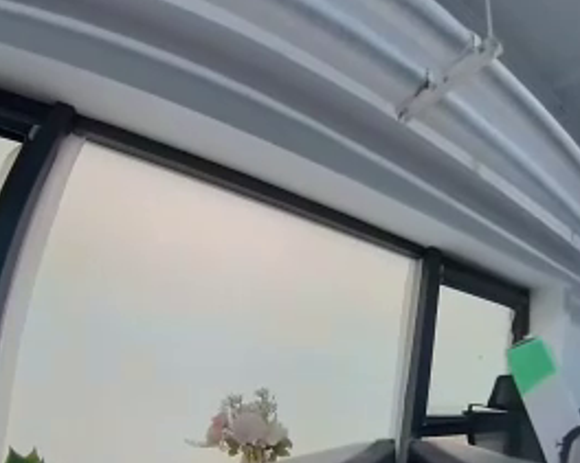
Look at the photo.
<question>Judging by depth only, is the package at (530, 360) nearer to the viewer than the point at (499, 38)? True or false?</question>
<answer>true</answer>
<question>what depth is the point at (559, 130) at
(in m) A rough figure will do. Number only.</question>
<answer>0.9</answer>
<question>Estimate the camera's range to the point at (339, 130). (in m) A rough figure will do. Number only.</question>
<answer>1.2</answer>
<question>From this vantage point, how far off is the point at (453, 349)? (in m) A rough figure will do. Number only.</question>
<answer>1.5</answer>
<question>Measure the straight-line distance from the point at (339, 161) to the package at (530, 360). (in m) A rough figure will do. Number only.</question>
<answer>1.1</answer>
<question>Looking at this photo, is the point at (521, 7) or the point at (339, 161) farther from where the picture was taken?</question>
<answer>point at (521, 7)</answer>
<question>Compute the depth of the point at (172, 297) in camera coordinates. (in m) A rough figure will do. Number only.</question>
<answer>1.2</answer>
